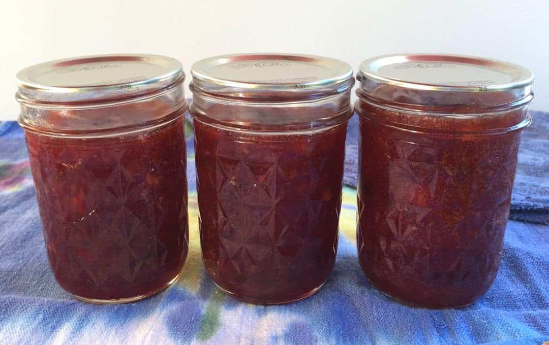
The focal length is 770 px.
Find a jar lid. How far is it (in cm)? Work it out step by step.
Pixel: (444, 80)
Endpoints: (357, 77), (531, 82)
Size in pixels = sqrt((531 - 357)**2 + (82 - 77)**2) = 174 px
Actual size ~ 6.9 cm
Distance from the camera = focal length * actual size / size in pixels = 770 * 6.9 / 174 = 30.5 cm
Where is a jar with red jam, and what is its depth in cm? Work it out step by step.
Pixel: (437, 173)
Endpoints: (424, 306), (448, 57)
Size in pixels = sqrt((448 - 424)**2 + (306 - 57)**2) = 250 px
Actual size ~ 10.0 cm
Distance from the camera = focal length * actual size / size in pixels = 770 * 10.0 / 250 = 30.8 cm
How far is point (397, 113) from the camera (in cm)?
30.2
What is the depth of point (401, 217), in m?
0.32
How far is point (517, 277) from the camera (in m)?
0.35
